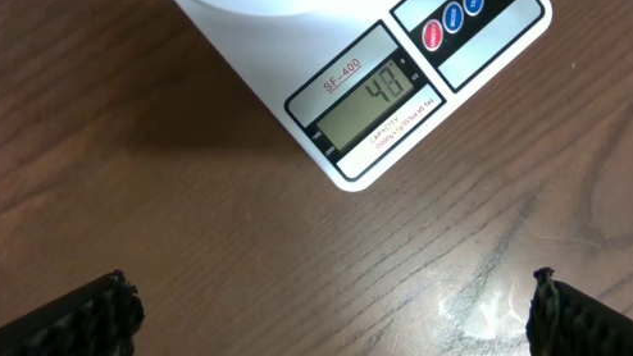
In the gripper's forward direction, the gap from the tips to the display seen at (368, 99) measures 14 cm.
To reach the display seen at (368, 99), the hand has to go right.
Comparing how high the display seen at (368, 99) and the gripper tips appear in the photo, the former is higher.
